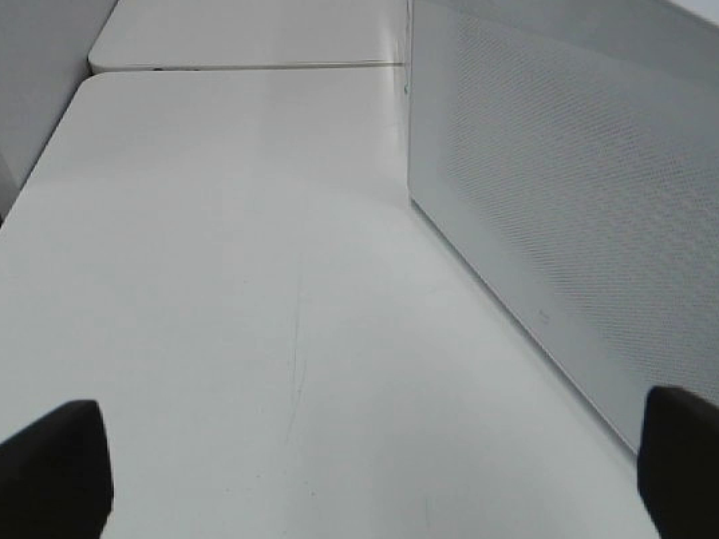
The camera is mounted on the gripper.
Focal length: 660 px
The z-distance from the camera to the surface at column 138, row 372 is 0.451 m.
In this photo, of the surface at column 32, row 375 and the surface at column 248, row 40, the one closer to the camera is the surface at column 32, row 375.
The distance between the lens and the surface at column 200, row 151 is 0.608 m.
